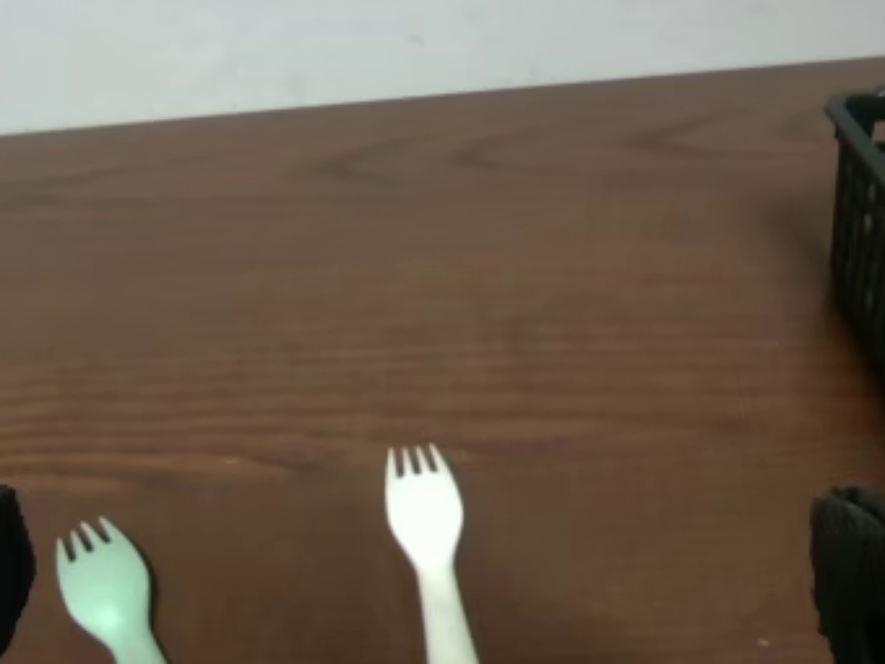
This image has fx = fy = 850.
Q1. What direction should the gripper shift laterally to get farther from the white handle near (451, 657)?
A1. Left.

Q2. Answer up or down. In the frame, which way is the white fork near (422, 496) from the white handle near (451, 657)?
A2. Up.

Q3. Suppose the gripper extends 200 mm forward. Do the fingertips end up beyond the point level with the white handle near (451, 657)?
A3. Yes.

